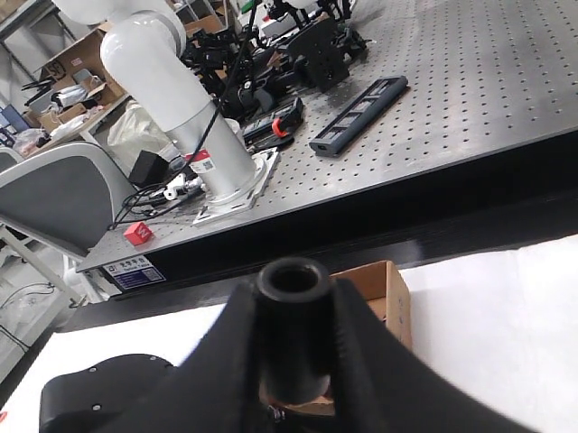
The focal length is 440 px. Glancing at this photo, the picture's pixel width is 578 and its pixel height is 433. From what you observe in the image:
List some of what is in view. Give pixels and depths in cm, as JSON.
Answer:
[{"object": "sleeve", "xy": [291, 347], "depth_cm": 10.6}]

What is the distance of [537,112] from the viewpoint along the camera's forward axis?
1.760ft

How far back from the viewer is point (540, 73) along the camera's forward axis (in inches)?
23.98

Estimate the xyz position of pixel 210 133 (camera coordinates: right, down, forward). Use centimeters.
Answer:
(-13.2, -10.5, 71.8)

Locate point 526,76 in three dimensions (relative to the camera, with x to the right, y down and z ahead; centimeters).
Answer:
(32.6, -16.9, 62.3)

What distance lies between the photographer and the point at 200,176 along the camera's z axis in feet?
2.527

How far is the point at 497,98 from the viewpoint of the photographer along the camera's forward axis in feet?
2.004

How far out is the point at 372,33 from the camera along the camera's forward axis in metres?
1.225

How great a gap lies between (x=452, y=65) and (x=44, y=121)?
4.338 m

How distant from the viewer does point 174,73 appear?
2.173ft

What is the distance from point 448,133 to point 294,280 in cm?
53.9

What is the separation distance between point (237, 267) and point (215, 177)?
0.158 meters

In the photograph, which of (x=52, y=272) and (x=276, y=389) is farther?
(x=52, y=272)

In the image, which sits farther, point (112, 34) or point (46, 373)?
point (46, 373)

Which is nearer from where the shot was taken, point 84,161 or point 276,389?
point 276,389

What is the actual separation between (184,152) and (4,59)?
16.420ft

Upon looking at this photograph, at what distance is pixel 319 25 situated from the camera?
0.977 meters

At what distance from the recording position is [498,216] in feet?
1.715
